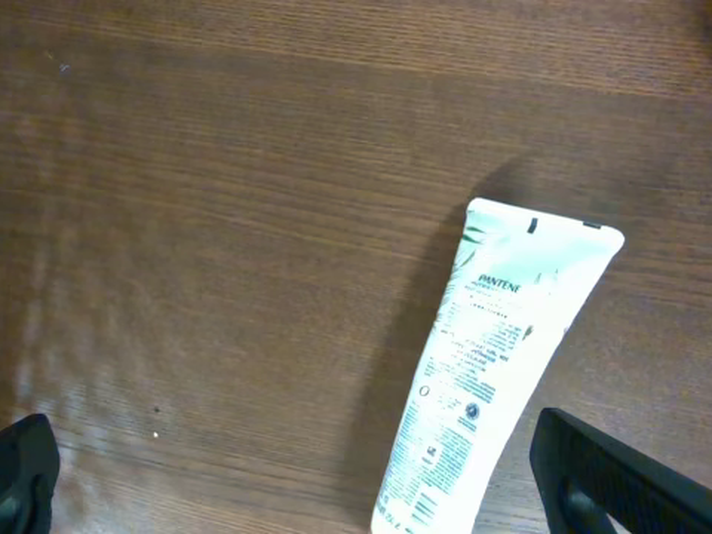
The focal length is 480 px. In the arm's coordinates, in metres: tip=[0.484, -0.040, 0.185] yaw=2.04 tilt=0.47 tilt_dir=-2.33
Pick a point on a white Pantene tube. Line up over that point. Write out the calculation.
White Pantene tube: pixel (531, 258)
Where the gripper would land: (351, 319)
Gap right in the image ≈ 0.089 m
Gap up in the image ≈ 0.037 m
Image right, in the arm's axes = (cos(yaw), sin(yaw)) = (cos(2.04), sin(2.04)) = (-0.452, 0.892)
Image up, in the arm's axes = (-sin(yaw), cos(yaw)) = (-0.892, -0.452)
Move = gap right * image right + gap up * image up = 0.089 * (-0.452, 0.892) + 0.037 * (-0.892, -0.452) = (-0.073, 0.063) m
Target = tip + move = (0.484, -0.040) + (-0.073, 0.063) = (0.411, 0.023) m
Length of the move = sqrt((-0.073)^2 + 0.063^2) = 0.096 m
Already lined up (within 0.02 m)? 0.096 >= 0.02, so no
